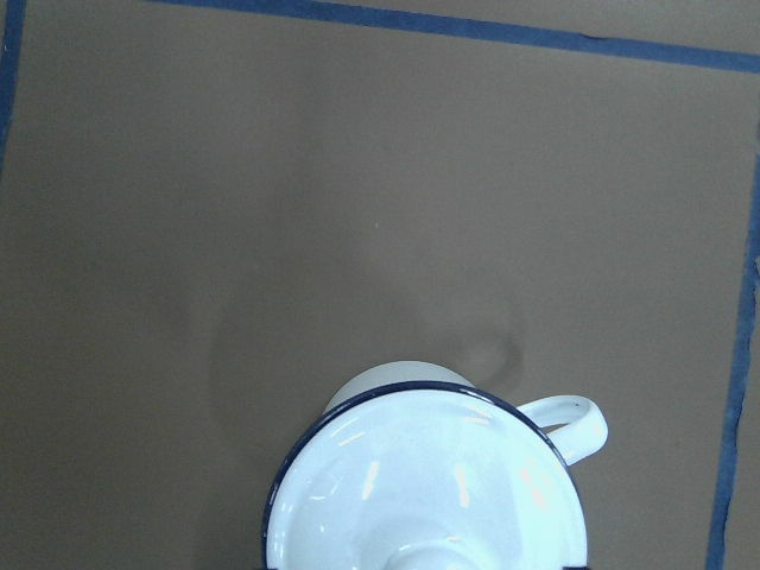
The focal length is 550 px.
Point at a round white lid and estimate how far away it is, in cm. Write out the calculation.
Location: (429, 498)
Opposite edges: (278, 476), (569, 476)
Apparent size = 569 - 278 = 291 px
Physical size ≈ 9.7 cm
Distance = focal length · physical size / apparent size = 550 · 9.7 / 291 = 18.3 cm
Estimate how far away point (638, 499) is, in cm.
28.8
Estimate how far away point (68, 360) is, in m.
0.287
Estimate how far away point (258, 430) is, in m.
0.287
